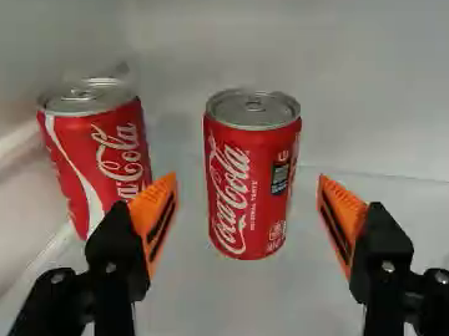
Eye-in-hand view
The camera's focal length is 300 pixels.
In reality, the red can at (x=251, y=127) is 5 cm wide.
The longest measurement of the red can at (x=251, y=127) is around 11 cm.
The estimated depth of the red can at (x=251, y=127) from the camera is 16 cm.
